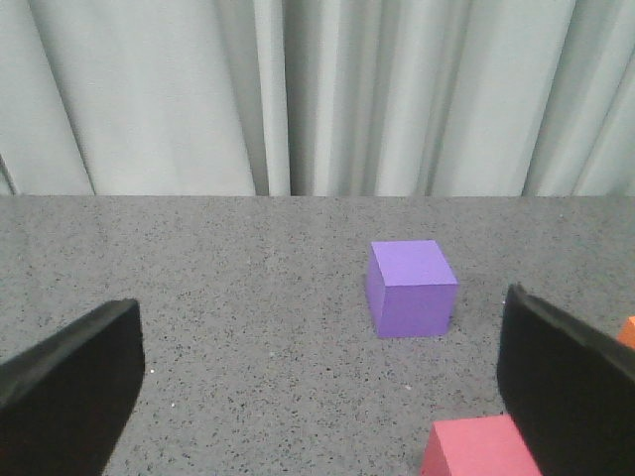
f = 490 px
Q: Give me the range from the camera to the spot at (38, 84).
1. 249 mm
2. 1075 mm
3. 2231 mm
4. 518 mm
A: 4
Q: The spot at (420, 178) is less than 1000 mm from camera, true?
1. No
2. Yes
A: 2
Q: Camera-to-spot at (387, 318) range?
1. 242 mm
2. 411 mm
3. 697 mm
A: 2
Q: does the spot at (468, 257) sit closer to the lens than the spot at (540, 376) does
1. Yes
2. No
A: 2
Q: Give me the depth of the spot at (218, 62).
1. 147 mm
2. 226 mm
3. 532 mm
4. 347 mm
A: 3
